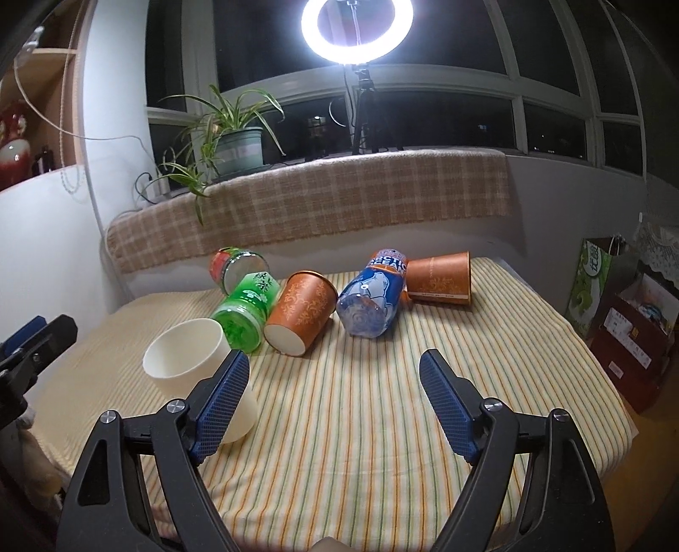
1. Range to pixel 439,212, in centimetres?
approx. 43.8 cm
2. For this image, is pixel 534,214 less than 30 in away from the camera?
yep
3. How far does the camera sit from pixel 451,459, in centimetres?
approx. 14.7 cm
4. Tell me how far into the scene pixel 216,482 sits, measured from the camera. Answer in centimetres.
approx. 14.9 cm
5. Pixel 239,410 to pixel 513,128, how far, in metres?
approx. 1.582 m
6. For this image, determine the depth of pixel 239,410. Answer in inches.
approx. 7.2 in
